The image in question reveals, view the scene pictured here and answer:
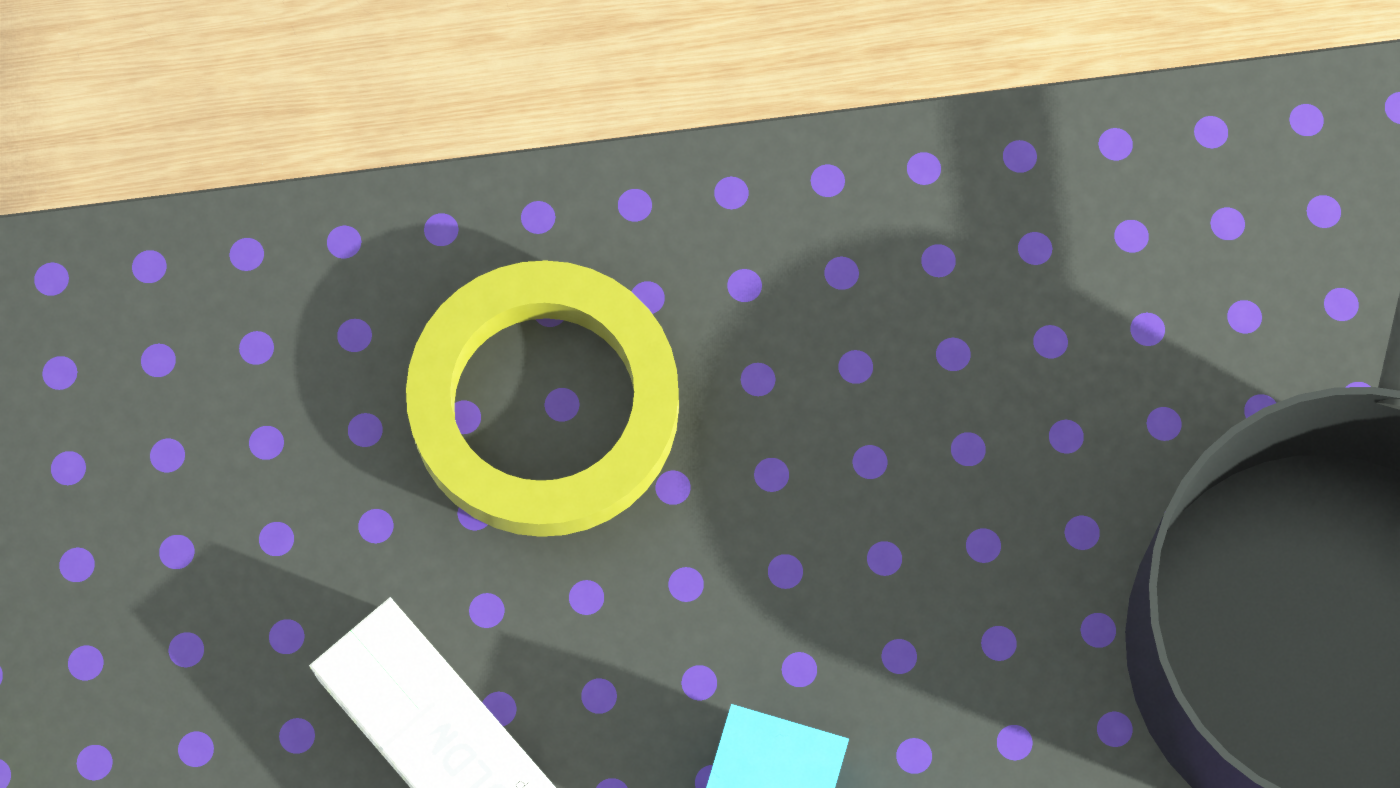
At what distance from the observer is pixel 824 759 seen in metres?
1.338

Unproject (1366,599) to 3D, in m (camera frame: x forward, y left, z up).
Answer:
(1.399, -0.275, -0.085)

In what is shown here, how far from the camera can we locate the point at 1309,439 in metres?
1.390

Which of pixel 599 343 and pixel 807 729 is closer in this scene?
pixel 807 729

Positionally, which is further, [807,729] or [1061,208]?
[1061,208]

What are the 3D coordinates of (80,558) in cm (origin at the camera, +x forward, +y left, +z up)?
(140.7, 25.7, -6.8)

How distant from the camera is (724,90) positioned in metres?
2.378

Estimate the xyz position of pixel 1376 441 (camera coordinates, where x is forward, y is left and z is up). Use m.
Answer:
(1.387, -0.277, -0.019)

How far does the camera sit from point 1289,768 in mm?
1382

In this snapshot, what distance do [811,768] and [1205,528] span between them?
20.2 cm

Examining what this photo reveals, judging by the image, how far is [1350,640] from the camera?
139.5cm

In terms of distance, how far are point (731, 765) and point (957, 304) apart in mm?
230

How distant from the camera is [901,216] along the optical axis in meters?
1.445

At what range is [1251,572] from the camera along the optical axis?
1402 mm

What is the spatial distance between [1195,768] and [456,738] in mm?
294

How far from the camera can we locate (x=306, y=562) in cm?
140.7

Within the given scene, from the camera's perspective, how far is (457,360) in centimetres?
140.6

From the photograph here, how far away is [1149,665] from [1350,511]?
13.5 centimetres

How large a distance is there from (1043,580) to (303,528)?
0.308 m

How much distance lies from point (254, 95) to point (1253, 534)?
3.749ft
